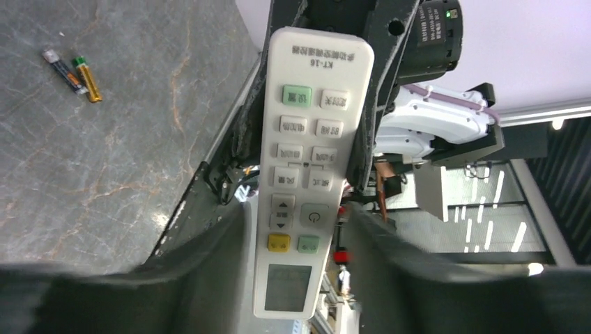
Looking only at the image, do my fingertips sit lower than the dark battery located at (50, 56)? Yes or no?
yes
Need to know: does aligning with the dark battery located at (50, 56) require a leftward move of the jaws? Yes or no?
yes
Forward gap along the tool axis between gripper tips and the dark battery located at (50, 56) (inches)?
~6.4 in
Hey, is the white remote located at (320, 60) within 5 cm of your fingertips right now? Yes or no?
no
